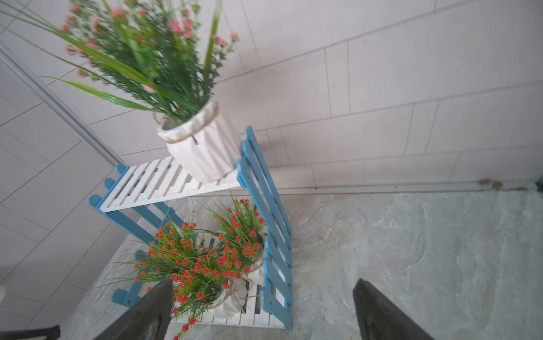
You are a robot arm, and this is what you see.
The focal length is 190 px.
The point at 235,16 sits 34.0 cm from the camera.
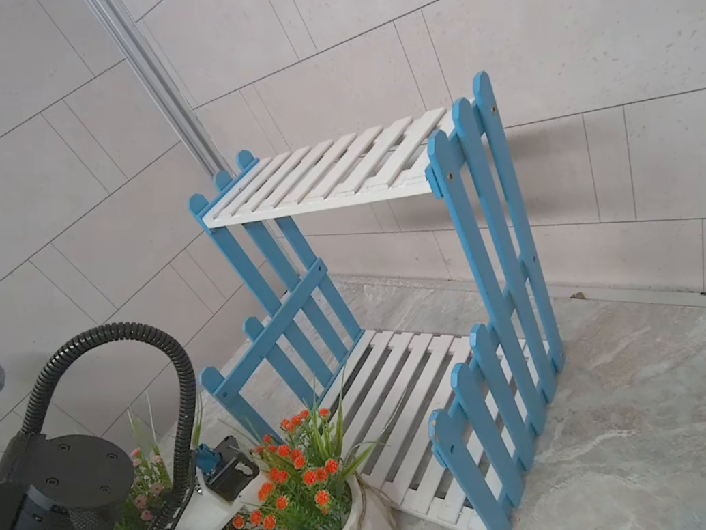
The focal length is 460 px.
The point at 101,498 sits 28.1 cm from the camera.
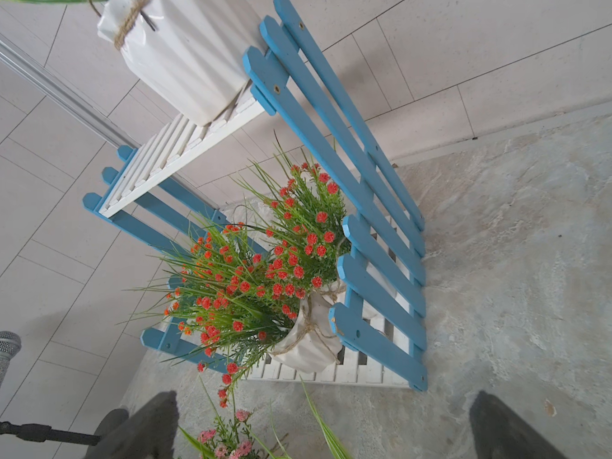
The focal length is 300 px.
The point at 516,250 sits 31.4 cm from the camera.
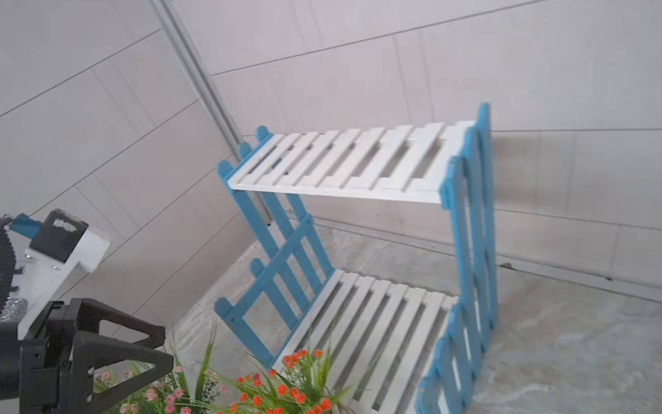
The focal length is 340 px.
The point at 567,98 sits 39.5 cm from the camera.
